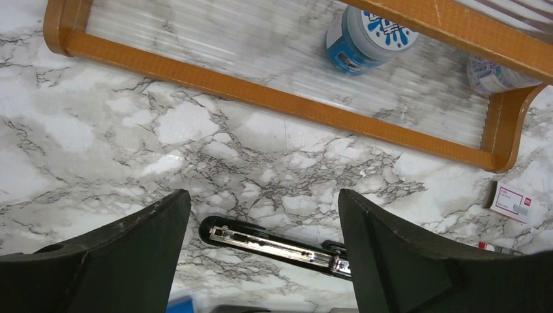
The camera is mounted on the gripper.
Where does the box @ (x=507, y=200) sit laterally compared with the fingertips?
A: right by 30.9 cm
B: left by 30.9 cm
A
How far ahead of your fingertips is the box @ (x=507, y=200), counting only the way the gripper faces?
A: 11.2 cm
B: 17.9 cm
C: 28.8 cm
A
